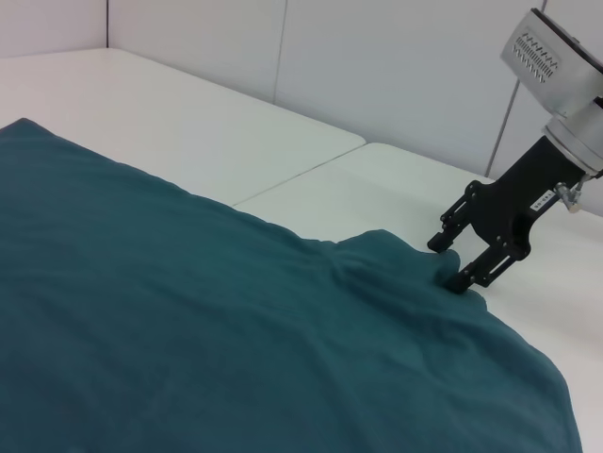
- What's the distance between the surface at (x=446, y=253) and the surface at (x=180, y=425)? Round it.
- 0.33m
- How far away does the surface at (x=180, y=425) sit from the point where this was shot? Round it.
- 0.35m
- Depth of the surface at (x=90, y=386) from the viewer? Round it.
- 0.37m
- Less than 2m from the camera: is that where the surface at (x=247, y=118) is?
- yes
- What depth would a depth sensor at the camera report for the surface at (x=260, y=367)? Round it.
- 0.41m
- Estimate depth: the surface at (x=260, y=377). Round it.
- 0.40m
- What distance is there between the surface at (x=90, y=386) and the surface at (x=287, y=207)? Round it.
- 0.32m
